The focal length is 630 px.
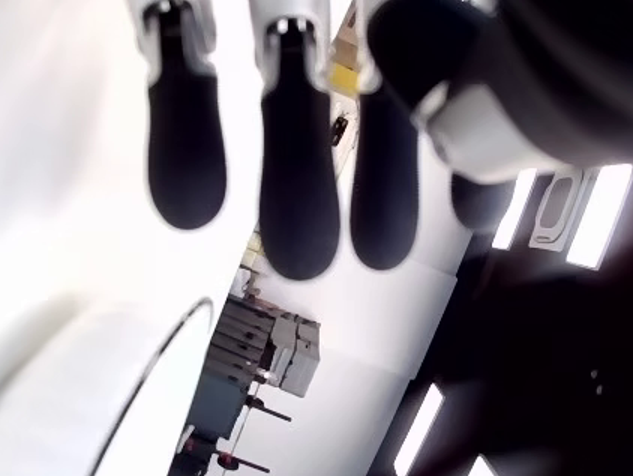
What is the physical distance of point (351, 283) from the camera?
14.386 ft

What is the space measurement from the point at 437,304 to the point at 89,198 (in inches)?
176.77

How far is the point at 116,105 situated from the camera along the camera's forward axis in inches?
5.68

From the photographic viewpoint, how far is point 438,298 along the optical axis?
451.5 cm

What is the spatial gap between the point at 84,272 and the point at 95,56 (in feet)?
0.214

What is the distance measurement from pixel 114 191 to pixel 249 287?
4.106 meters

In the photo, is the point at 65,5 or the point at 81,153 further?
the point at 81,153

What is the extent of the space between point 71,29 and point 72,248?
6.1 cm

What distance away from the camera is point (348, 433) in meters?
4.434

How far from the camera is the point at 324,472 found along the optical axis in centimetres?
443.2

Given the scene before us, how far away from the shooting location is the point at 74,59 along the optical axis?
0.371ft

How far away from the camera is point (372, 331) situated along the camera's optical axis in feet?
14.570

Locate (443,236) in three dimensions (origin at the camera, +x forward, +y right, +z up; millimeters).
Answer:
(4460, 907, 11)

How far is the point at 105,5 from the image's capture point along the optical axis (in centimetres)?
11.5

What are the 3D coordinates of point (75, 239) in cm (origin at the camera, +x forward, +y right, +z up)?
(14.9, -6.1, 0.0)

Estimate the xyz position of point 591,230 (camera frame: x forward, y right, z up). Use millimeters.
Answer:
(3048, 1430, 40)

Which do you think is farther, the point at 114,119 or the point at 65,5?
the point at 114,119

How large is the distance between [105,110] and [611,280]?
3.319 meters

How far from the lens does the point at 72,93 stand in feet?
0.389

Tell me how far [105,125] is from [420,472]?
4302 millimetres

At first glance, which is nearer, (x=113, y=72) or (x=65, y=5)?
(x=65, y=5)
